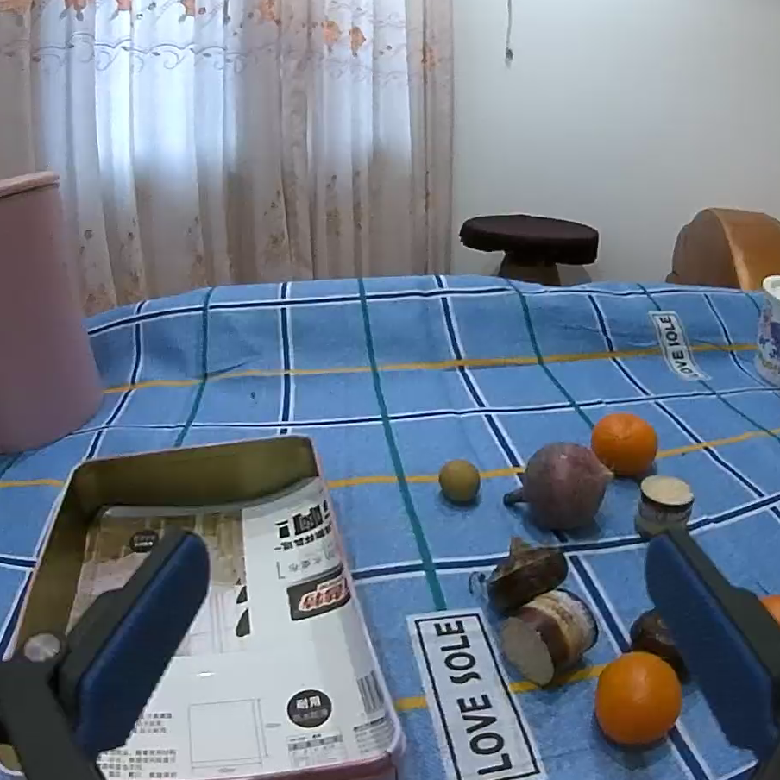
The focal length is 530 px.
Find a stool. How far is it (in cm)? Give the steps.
Position in the image: (533, 242)
Opposite edges: (460, 238), (595, 258)
Apparent size = √((595 - 460)² + (258 - 238)²) = 136 px
Actual size ≈ 58.0 cm
Distance = focal length × actual size / apparent size = 530 × 58.0 / 136 = 226.0 cm
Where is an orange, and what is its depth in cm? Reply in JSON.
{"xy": [638, 690], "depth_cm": 16.4}
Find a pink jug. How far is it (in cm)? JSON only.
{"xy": [20, 343], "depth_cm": 32.2}
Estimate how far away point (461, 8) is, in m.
2.19
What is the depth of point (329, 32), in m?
1.46
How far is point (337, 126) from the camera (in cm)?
166.0
